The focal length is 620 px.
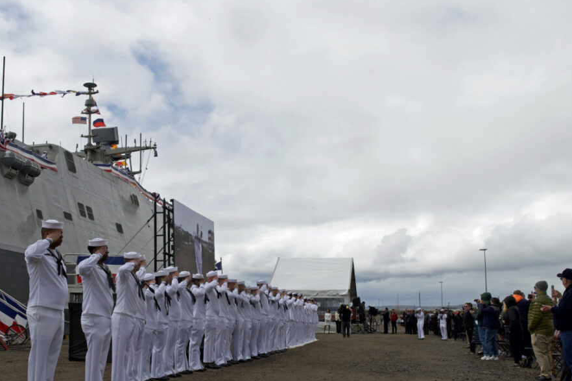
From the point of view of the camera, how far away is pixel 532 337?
10.9 metres

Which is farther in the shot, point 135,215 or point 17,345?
point 135,215

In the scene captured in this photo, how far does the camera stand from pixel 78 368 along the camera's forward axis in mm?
10916

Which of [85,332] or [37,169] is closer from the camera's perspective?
[85,332]

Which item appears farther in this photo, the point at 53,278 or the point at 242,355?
the point at 242,355

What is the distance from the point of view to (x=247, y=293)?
16.2 m

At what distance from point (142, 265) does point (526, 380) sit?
264 inches

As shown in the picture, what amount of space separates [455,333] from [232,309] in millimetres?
20130

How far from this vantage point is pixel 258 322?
17.2 meters

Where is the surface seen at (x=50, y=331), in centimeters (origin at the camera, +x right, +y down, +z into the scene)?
(-234, 140, 587)

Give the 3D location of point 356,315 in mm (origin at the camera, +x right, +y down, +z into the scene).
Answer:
(4154, 7566, 37305)

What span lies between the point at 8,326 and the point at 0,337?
0.98 ft

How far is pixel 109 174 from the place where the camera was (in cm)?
2367

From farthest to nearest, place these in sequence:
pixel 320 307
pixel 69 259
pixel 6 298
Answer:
pixel 320 307 > pixel 69 259 > pixel 6 298

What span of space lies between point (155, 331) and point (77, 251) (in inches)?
399

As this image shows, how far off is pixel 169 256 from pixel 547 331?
1119cm

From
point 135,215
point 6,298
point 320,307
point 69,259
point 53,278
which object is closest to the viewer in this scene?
point 53,278

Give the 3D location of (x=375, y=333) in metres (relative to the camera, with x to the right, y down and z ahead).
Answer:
(5.14, 8.36, 36.06)

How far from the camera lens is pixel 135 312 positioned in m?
8.21

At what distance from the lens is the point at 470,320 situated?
21344mm

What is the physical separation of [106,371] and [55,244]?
5.27 meters

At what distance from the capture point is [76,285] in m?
16.5

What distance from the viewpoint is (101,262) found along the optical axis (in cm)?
749
